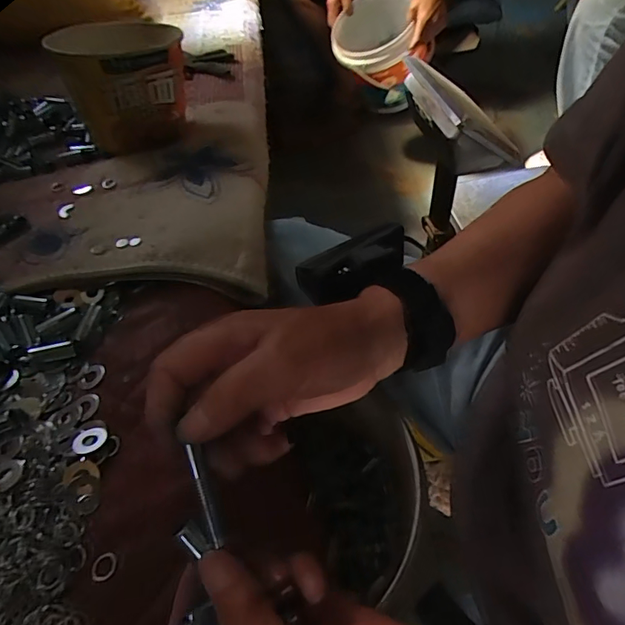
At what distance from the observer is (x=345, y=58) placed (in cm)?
101.0

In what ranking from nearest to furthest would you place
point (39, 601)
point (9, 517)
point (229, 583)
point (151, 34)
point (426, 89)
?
point (229, 583) → point (39, 601) → point (9, 517) → point (151, 34) → point (426, 89)

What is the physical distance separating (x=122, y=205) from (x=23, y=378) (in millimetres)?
195

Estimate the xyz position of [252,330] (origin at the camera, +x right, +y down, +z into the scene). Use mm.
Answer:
(-30, 9, 225)

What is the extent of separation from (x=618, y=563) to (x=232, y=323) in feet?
0.619

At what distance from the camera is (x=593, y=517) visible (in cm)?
18.4

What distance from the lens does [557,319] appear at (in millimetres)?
221

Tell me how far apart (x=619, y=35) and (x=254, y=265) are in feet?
2.951

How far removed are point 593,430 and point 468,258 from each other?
0.377 feet

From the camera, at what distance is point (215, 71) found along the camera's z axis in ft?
2.195

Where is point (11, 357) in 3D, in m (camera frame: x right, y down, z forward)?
(-0.233, 0.034, 0.352)

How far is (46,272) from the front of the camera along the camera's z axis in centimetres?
38.3

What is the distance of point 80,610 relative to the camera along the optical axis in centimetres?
24.4

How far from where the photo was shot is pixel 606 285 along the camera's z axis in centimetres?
19.8

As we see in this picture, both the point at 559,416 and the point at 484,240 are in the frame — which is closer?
the point at 559,416

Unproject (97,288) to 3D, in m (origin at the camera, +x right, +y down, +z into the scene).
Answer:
(-0.187, -0.021, 0.396)

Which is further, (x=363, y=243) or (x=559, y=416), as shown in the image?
(x=363, y=243)

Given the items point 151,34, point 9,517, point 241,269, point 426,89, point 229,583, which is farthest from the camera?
point 426,89

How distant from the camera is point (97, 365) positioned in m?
0.353

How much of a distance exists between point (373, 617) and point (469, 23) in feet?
4.697

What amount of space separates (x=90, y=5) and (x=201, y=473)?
1003 millimetres

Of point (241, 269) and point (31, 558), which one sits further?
point (241, 269)

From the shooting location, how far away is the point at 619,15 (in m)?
0.840
